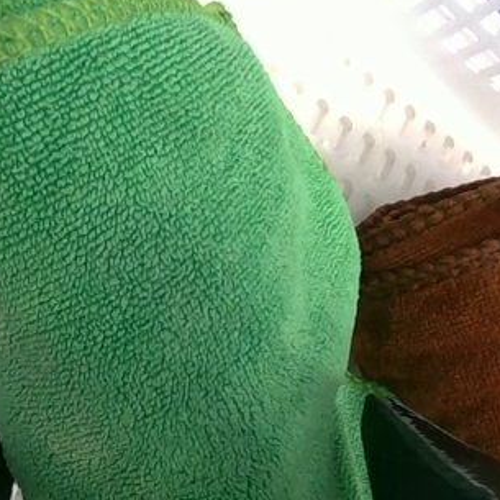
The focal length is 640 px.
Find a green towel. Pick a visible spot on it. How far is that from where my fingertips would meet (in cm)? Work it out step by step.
Where the fingertips would meet: at (193, 404), depth ~ 14.8 cm
Green towel: at (74, 182), depth ~ 8.9 cm
Forward = object depth - fingertip depth = 8.9 - 14.8 = -5.9 cm
Right of the fingertips ~ -1.3 cm
Down from the fingertips ~ -4.0 cm
Total distance = sqrt(forward**2 + right**2 + down**2) = sqrt((-5.9)**2 + (-1.3)**2 + (-4.0)**2) = 7.2 cm
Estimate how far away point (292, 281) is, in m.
0.110
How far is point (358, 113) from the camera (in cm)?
19.3
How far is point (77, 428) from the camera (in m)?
0.102
